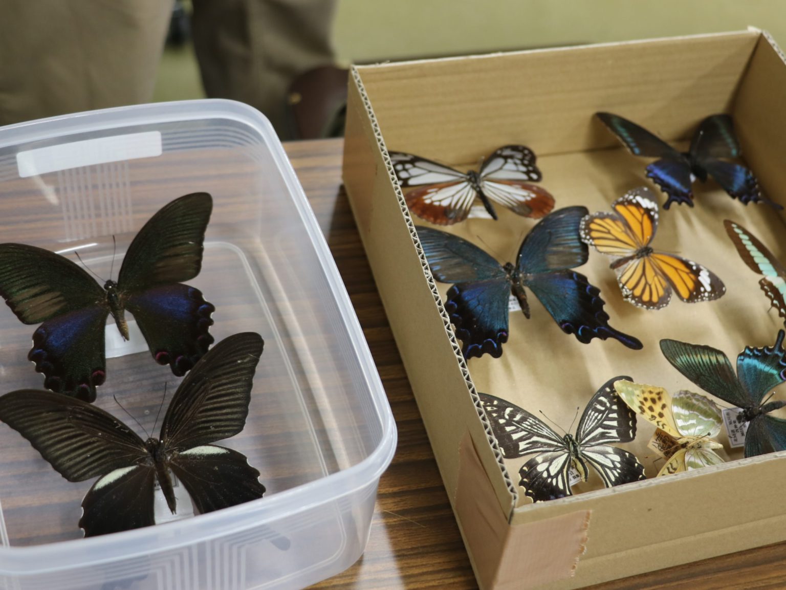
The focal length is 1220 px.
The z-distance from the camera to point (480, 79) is 68.1 centimetres.
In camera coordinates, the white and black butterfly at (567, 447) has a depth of 58.4 centimetres.
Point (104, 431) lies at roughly 56.3 centimetres from the camera.
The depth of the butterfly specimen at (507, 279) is 64.4 centimetres.
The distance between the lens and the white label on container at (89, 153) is 62.8 centimetres.
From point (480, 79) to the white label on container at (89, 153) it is 21.7 centimetres.
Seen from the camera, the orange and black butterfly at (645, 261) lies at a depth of 67.0 centimetres.
